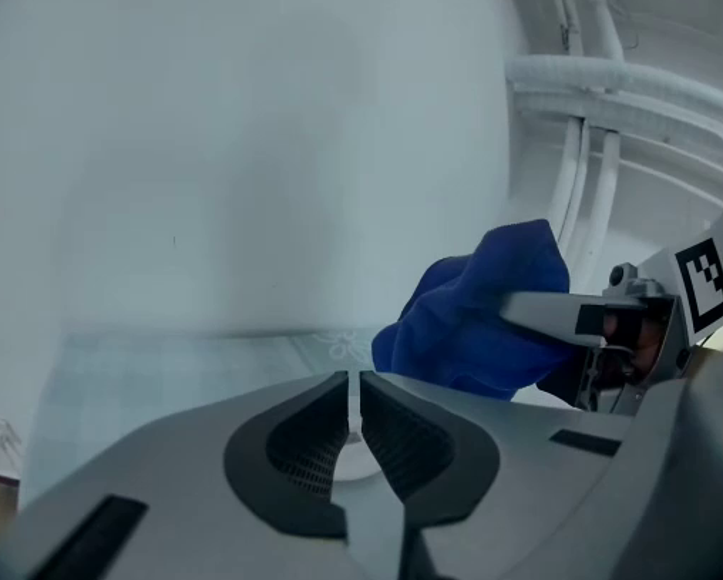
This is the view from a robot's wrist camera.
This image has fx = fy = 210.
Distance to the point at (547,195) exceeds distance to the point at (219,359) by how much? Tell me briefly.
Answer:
Looks like 572 millimetres.
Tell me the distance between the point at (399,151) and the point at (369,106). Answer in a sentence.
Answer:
They're about 131 millimetres apart.
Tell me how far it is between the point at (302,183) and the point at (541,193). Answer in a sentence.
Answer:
My estimate is 1274 millimetres.
